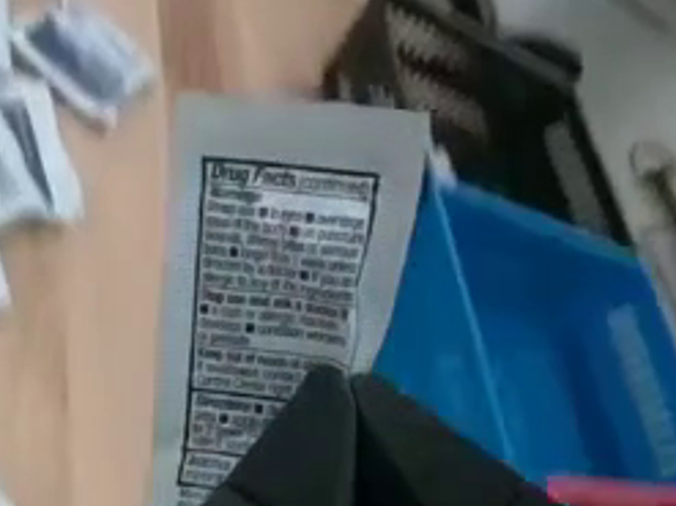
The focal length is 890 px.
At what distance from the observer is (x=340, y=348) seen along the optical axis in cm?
11.7

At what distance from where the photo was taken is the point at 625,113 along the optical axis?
3.424 metres

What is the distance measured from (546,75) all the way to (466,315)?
0.212 m

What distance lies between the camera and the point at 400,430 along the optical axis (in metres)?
0.089

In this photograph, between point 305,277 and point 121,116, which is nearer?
point 305,277

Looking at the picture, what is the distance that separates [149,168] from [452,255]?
11.0 centimetres

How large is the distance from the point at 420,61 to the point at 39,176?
0.713 feet

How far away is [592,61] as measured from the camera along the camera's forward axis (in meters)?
3.449

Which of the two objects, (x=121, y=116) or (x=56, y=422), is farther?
(x=121, y=116)

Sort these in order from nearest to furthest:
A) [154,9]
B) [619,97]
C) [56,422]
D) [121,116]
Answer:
[56,422]
[121,116]
[154,9]
[619,97]

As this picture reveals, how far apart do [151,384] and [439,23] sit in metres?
0.233

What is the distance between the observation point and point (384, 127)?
114 mm

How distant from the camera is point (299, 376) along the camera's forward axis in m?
0.117

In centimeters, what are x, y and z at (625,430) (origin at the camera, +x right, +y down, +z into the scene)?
(12.6, 7.8, 40.5)

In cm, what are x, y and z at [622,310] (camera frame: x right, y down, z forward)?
(12.9, 2.6, 42.0)

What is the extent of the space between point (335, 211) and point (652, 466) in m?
0.323

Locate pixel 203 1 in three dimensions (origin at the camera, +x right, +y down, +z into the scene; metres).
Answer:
(-0.058, -0.108, 0.380)

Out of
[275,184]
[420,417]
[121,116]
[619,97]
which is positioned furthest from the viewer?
[619,97]

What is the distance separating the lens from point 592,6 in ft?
12.384

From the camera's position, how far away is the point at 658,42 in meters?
4.160

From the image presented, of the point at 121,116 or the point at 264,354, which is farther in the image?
the point at 121,116

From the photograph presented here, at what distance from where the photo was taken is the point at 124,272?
0.917 ft

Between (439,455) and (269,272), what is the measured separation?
0.133ft
